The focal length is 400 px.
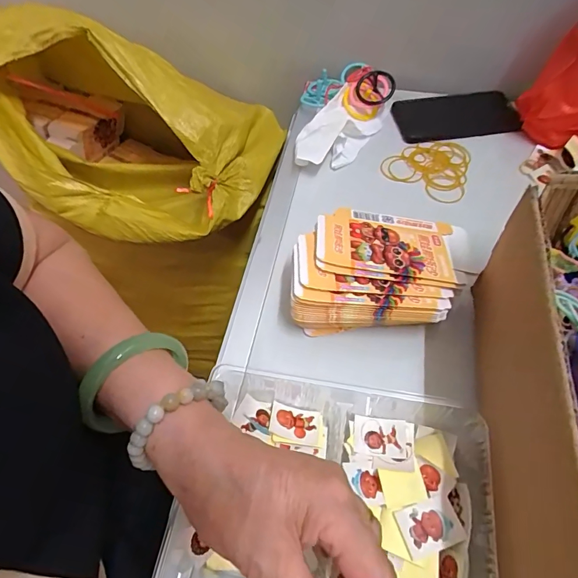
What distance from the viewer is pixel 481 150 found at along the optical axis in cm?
51.9

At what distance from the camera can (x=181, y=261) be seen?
757 millimetres

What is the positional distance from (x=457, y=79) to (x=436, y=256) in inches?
15.14

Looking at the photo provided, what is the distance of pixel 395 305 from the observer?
329mm

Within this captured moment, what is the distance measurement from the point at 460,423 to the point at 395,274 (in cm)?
12.7

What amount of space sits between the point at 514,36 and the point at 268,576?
592 millimetres

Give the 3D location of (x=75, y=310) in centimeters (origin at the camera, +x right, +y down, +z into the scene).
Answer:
(-14.6, 1.4, 27.4)

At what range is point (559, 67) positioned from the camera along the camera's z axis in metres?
0.424

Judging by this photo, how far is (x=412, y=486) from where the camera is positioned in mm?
290

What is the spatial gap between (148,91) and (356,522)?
1.597 ft

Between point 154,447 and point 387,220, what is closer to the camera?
point 154,447

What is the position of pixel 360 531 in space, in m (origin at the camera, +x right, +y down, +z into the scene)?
(0.034, 0.114, 0.190)

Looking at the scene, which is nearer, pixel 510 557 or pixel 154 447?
pixel 154 447

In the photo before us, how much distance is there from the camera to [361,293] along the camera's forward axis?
0.329 meters

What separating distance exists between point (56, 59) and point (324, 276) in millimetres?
672

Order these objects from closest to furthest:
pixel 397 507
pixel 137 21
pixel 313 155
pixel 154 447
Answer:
pixel 154 447 → pixel 397 507 → pixel 313 155 → pixel 137 21

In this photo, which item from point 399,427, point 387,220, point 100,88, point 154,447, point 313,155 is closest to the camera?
point 154,447

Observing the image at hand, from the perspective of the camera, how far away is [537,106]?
47.6 centimetres

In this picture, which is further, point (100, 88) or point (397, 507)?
point (100, 88)

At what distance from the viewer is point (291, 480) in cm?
19.9

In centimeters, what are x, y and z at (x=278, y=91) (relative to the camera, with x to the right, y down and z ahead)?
(-1.8, -33.5, 68.1)

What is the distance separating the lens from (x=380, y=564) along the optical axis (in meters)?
0.188

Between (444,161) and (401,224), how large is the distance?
168 mm
